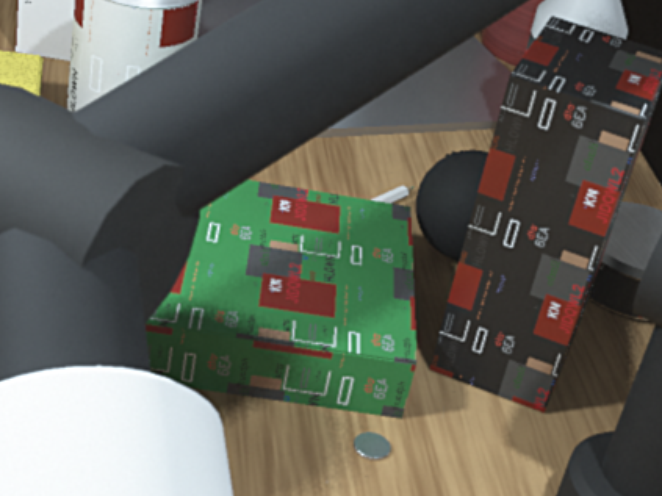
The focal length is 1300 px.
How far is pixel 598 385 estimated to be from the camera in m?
0.701

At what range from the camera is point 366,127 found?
886mm

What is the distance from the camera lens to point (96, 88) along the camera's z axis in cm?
77.9

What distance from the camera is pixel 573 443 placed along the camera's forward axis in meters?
0.657

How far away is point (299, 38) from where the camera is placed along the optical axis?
356 millimetres

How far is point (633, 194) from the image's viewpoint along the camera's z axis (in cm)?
88.6

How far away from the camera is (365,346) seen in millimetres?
635

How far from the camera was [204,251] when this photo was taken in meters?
0.679

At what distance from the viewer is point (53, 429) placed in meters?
0.279

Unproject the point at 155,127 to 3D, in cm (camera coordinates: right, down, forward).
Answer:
(-4.6, -3.2, 34.5)
